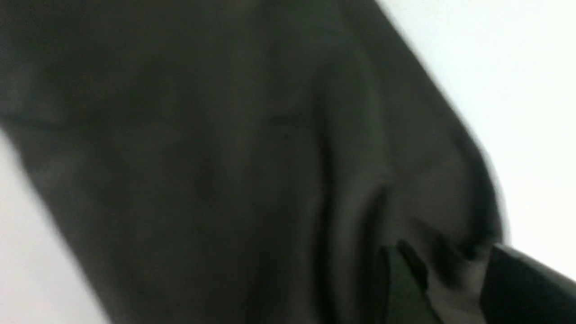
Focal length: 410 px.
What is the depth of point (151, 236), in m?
0.25
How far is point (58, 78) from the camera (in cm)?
25.0
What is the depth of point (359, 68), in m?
0.27
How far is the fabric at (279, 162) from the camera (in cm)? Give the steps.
True size ~ 28.9 cm
Edges: (22, 162), (483, 162)
Size in pixels = 483 - 22 = 461 px
Distance from the camera = focal length * true size / size in pixels = 410 * 28.9 / 461 = 25.7 cm
